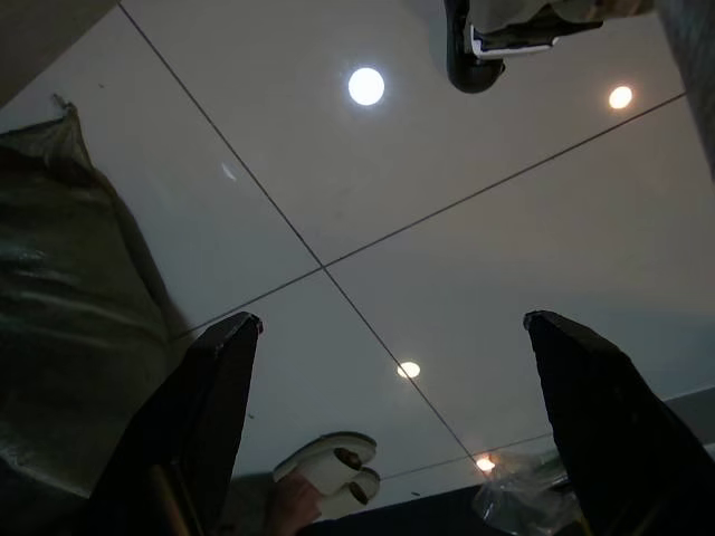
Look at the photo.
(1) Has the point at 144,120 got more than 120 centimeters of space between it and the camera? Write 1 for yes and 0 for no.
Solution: 0
